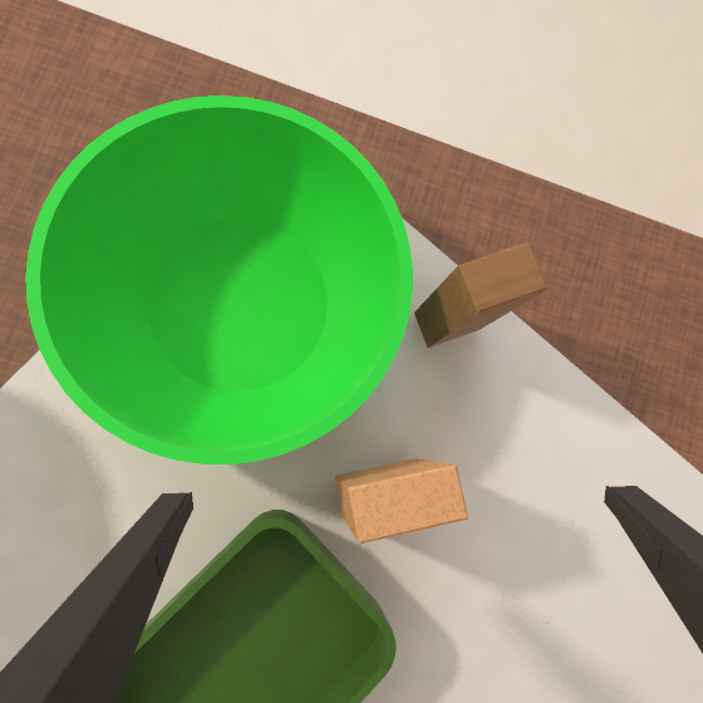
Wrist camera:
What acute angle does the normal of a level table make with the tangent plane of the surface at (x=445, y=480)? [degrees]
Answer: 90
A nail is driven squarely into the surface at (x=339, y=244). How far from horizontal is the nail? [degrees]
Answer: 42
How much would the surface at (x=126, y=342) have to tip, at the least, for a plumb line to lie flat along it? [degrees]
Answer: 43
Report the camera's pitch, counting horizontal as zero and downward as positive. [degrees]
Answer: 80
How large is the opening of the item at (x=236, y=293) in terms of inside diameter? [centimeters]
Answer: 12.2
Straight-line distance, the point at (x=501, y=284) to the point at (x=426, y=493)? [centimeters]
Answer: 7.1
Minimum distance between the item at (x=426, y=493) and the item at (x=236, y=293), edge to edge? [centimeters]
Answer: 1.8
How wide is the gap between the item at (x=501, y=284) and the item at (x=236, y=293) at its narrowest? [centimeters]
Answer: 1.1
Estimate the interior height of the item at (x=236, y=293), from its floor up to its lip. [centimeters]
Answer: 4.8
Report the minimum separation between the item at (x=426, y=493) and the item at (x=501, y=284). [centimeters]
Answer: 4.8
